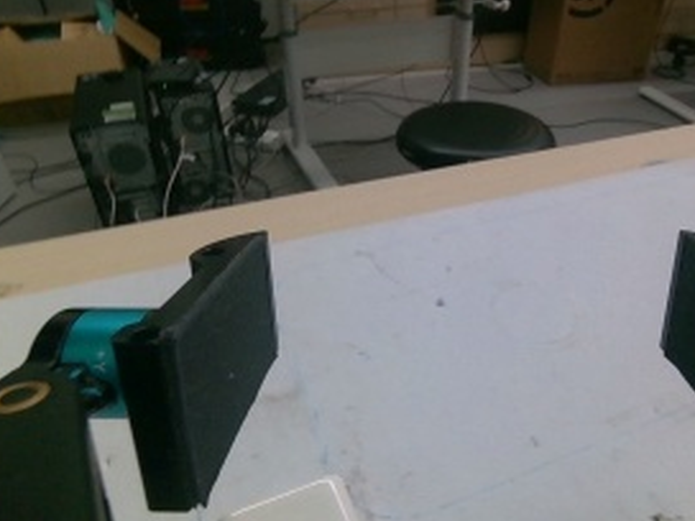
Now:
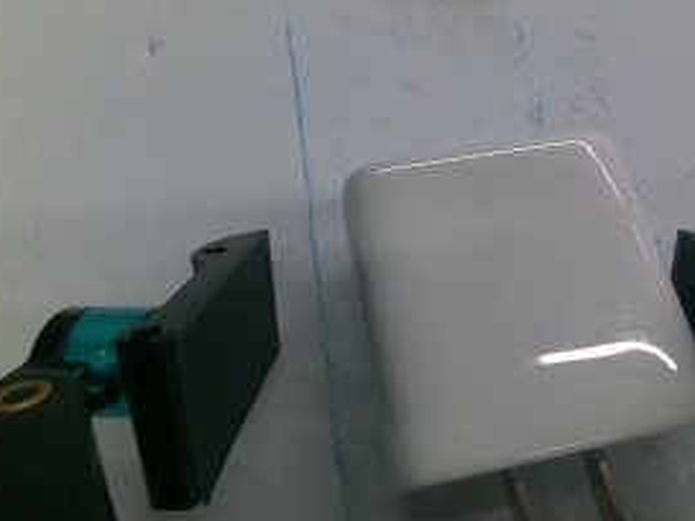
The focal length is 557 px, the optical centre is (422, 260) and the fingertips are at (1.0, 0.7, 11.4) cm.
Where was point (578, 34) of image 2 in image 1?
[346, 407]
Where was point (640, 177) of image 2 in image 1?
[378, 483]
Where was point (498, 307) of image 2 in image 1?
out of view
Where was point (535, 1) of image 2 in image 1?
[323, 392]
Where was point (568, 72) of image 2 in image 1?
[341, 431]
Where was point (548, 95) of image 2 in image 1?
[330, 446]
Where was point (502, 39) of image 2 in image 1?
[305, 418]
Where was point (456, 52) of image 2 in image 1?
[280, 431]
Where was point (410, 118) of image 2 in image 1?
[255, 476]
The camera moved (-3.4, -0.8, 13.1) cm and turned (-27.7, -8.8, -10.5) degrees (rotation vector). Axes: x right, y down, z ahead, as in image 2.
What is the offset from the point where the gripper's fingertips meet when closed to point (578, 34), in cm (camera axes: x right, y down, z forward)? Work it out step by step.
In image 1: (346, 407)
Lens distortion: small
Corrected for the turn = (346, 407) rotated by (27.7, 8.8, 10.5) degrees = (433, 125)
Shift in x = 433 - 578 = -145 px
Pixels from centre = 433 - 422 = 11 px
Depth = (focal length * move right - pixels from centre * move ahead) / shift = (557 * (-3.4) - 11 * 13.1) / (-145) = (-1893.8 - 144.1) / (-145) = -2037.9 / (-145) = 14.1 cm
Right of the camera = (x - centre x) * depth / focal length = (578 - 422) * 14.1 / 557 = 3.9 cm
Down from the camera = (y - centre y) * depth / focal length = (34 - 260) * 14.1 / 557 = -5.7 cm
Offset = (right, down, depth) - fingertips = (3.9, -5.7, 14.1) - (1.0, 0.7, 11.4) = (2.9, -6.4, 2.7) cm
Would closing now pinch that exact spot? no
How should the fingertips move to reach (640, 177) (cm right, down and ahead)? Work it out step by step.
In image 1: (378, 483)
Lens distortion: small
Corrected for the turn = (378, 483) rotated by (27.7, 8.8, 10.5) degrees = (452, 200)
Shift in x = 452 - 640 = -188 px
Pixels from centre = 452 - 422 = 30 px
Depth = (focal length * move right - pixels from centre * move ahead) / shift = (557 * (-3.4) - 30 * 13.1) / (-188) = (-1893.8 - 393) / (-188) = -2286.8 / (-188) = 12.2 cm
Right of the camera = (x - centre x) * depth / focal length = (640 - 422) * 12.2 / 557 = 4.8 cm
Down from the camera = (y - centre y) * depth / focal length = (177 - 260) * 12.2 / 557 = -1.8 cm
Offset = (right, down, depth) - fingertips = (4.8, -1.8, 12.2) - (1.0, 0.7, 11.4) = (3.8, -2.5, 0.8) cm
Would closing now pinch that exact spot? no
